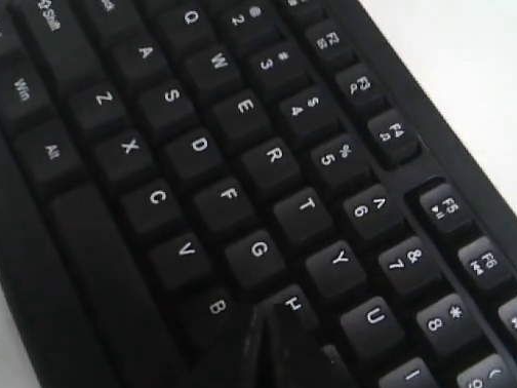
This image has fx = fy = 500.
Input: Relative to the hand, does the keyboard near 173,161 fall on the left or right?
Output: Confirmed: left.
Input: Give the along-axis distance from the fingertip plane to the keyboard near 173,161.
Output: I'd say 0.049 metres.
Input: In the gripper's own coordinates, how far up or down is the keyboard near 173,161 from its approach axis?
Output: You'd move 0.039 metres up.
